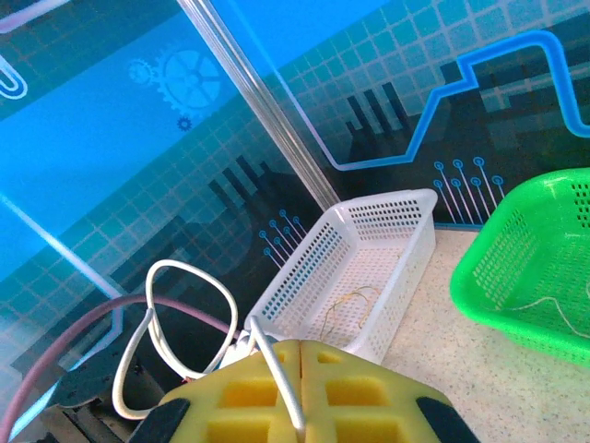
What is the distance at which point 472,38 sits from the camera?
0.459 metres

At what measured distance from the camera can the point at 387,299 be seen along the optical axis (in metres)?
0.493

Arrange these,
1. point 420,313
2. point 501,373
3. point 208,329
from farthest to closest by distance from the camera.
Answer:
point 208,329, point 420,313, point 501,373

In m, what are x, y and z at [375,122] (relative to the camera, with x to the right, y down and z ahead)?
(0.147, -0.190, 0.666)

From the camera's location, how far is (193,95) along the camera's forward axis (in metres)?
0.745

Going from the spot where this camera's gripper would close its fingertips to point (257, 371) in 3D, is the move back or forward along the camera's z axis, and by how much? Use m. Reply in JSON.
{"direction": "back", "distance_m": 0.019}

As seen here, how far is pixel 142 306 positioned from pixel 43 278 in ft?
0.575

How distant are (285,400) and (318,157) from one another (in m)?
0.824

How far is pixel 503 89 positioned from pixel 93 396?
0.562 meters

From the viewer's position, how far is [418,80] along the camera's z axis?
1.806 feet

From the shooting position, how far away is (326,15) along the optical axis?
576 mm

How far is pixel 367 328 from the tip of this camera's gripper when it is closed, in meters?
0.399

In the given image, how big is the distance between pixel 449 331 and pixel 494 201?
0.246 m

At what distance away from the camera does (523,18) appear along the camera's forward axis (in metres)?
0.410

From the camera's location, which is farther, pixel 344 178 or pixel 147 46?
pixel 344 178

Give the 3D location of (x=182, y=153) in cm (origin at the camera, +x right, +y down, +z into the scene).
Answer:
(-23.4, -14.6, 73.7)

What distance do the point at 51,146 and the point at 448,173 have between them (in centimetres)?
69.3

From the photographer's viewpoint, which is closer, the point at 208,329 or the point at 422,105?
the point at 422,105

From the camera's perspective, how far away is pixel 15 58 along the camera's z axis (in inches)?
22.91

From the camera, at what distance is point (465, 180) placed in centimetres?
62.2

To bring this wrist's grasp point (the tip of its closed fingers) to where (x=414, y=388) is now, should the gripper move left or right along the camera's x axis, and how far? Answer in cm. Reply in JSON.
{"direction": "right", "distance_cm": 2.1}

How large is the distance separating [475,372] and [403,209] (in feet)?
1.040

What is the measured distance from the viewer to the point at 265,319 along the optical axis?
0.663m

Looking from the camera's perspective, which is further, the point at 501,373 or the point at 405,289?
the point at 405,289

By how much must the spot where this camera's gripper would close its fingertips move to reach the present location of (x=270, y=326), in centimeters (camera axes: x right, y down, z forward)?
(-4.9, 15.2, 57.4)

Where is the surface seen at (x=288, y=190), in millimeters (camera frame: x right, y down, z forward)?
(-20, -84, 882)

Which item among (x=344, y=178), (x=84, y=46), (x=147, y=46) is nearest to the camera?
(x=84, y=46)
